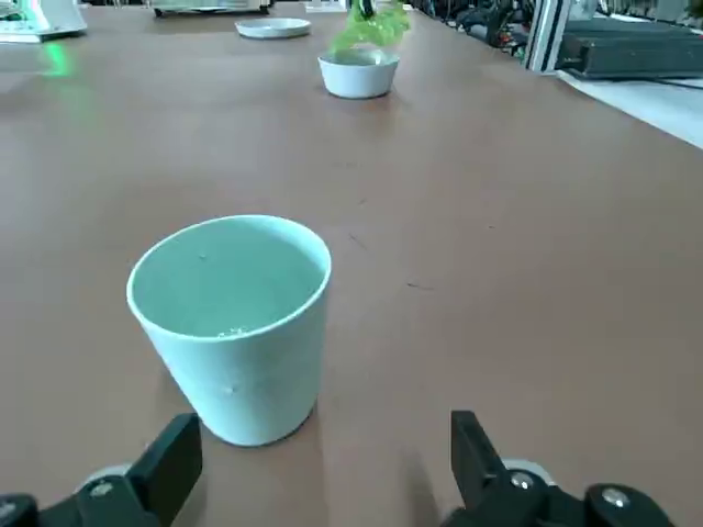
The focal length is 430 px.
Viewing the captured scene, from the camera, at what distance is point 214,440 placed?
0.193 metres

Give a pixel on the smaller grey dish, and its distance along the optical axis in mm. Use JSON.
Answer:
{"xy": [360, 77], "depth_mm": 588}

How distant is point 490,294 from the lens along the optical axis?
10.87 inches

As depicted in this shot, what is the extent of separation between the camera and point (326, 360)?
0.232 meters

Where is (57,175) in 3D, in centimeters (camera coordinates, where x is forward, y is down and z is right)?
(41.3, -8.9, -28.9)

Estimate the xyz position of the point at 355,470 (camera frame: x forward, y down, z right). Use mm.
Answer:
(183, 89, 1)

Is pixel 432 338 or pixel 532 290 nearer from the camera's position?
pixel 432 338

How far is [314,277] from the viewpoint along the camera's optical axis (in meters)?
0.188

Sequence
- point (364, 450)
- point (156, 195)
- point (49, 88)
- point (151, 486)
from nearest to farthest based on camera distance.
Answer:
point (151, 486)
point (364, 450)
point (156, 195)
point (49, 88)

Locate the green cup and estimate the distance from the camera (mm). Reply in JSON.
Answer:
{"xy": [231, 340], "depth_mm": 135}

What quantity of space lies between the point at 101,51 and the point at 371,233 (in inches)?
34.89

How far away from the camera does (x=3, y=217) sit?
349 mm

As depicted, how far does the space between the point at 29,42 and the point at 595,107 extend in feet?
3.808

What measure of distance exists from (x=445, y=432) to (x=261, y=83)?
2.091 feet

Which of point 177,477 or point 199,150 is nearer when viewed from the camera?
point 177,477

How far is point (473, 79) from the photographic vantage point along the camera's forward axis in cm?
71.4

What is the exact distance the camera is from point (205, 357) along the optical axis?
139mm

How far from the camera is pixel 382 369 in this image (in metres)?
0.227

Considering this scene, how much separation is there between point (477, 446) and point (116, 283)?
0.847 feet
